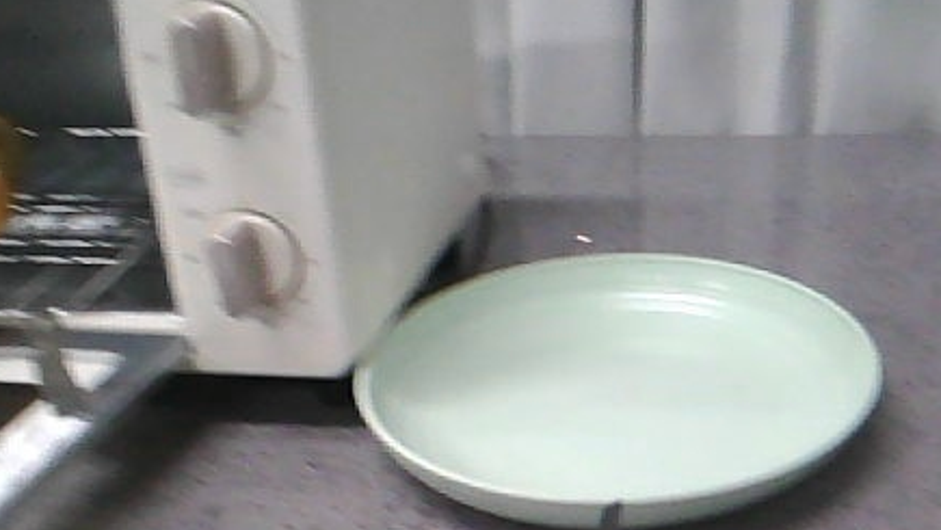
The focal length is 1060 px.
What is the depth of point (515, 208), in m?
0.641
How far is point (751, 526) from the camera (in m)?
0.356
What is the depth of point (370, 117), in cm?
40.8
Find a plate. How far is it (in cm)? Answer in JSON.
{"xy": [676, 388], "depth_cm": 43.3}
